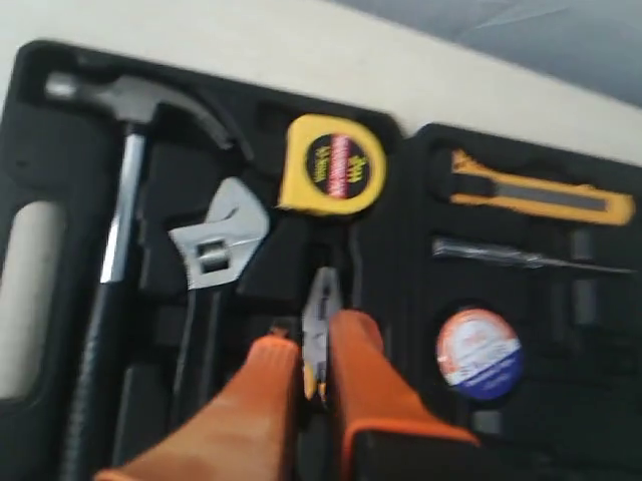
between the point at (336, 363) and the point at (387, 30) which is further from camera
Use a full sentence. Out of the point at (336, 363) and the point at (387, 30), the one further from the camera is the point at (387, 30).
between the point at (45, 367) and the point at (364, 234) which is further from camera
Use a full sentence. Out of the point at (45, 367) and the point at (364, 234), the one further from the camera is the point at (364, 234).
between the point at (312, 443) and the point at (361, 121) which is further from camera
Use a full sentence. Out of the point at (312, 443) and the point at (361, 121), the one further from the camera is the point at (361, 121).
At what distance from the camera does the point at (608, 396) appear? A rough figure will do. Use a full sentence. From the viewpoint of this photo, the point at (608, 396) is 301 mm away.
